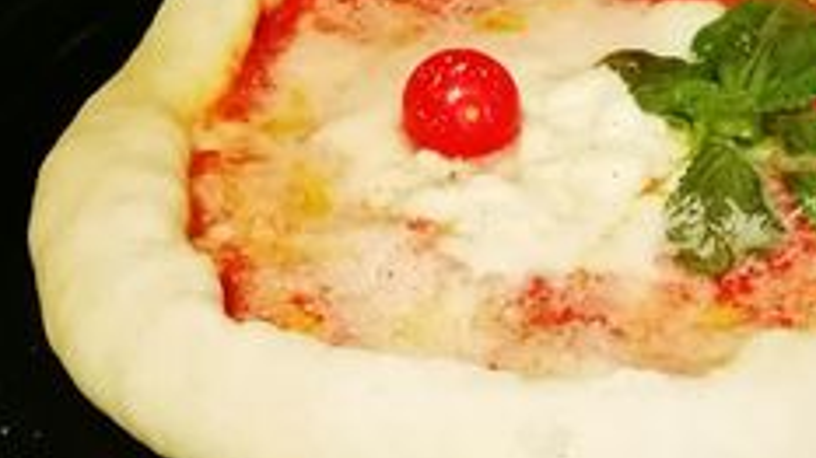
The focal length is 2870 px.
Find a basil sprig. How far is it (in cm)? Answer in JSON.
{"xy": [775, 138], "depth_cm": 73.3}
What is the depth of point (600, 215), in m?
0.71
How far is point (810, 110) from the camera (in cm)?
74.3
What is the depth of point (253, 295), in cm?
69.2
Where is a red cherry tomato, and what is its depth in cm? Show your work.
Pixel: (460, 103)
Edge pixels: (404, 92), (520, 117)
Size in pixels = sqrt((520 - 404)**2 + (117 - 92)**2) = 119 px
Real size ~ 2.9 cm
Depth = focal length * real size / size in pixels = 2870 * 2.9 / 119 = 69.9 cm
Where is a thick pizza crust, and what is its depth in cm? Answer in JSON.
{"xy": [565, 424], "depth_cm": 64.1}
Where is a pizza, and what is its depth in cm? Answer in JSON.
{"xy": [565, 215], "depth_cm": 71.3}
